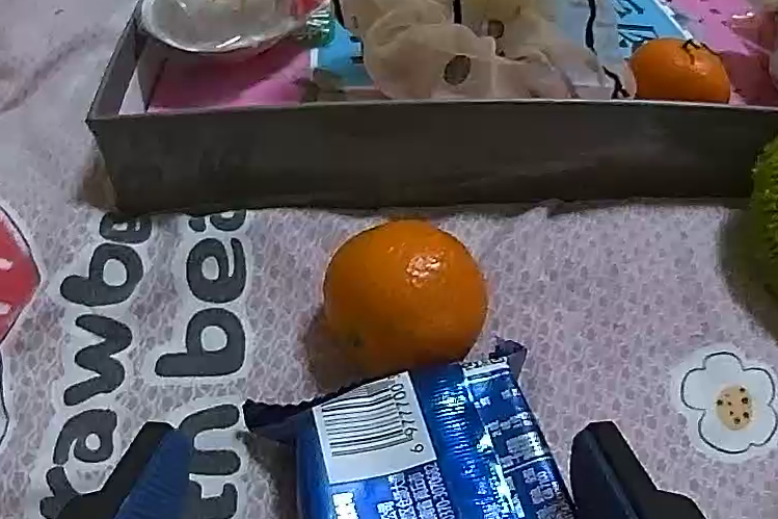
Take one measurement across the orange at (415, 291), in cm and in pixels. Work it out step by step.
Actual size ≈ 3.7 cm
Opposite edges: (323, 311), (483, 278)
Size in pixels = √((483 - 323)² + (311 - 278)²) = 163 px
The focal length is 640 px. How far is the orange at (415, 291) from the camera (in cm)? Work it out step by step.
Depth = focal length × actual size / size in pixels = 640 × 3.7 / 163 = 14.5 cm
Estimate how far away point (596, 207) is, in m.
0.189
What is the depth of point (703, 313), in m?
0.167
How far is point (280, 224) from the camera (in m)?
0.176
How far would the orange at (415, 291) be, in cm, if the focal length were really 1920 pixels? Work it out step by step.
Depth = focal length × actual size / size in pixels = 1920 × 3.7 / 163 = 43.6 cm
